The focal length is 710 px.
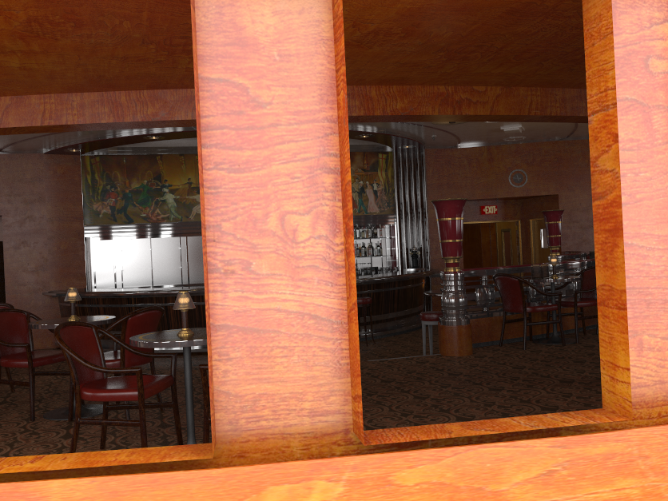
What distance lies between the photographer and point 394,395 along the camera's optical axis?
5.58m

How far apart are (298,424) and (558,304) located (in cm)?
610

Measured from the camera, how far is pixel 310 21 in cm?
217

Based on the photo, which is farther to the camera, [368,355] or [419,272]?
[419,272]

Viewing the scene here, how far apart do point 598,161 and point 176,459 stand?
5.20ft

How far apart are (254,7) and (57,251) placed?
466 inches

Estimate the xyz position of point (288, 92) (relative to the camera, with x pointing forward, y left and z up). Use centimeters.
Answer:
(216, 14, 48)

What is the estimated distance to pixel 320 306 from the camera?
2167 millimetres

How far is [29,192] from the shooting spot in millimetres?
12725

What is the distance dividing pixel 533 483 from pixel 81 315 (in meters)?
11.2

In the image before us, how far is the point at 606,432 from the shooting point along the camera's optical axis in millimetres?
2094

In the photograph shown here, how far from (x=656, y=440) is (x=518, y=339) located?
6.15 metres

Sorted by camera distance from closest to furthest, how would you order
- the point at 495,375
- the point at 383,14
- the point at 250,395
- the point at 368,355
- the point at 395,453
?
1. the point at 395,453
2. the point at 250,395
3. the point at 383,14
4. the point at 495,375
5. the point at 368,355

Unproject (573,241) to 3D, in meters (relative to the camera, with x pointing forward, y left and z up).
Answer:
(14.72, -4.94, 0.18)

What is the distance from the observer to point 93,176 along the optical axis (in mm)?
13305

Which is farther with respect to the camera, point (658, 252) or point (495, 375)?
point (495, 375)

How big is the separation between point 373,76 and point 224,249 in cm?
265

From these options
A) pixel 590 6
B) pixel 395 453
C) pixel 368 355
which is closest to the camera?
pixel 395 453

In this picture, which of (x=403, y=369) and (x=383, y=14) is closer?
(x=383, y=14)

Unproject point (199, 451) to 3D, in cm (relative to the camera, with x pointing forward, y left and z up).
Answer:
(203, 39, -58)

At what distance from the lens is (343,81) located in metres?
2.06

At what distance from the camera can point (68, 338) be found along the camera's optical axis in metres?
4.13

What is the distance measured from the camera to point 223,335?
83.7 inches
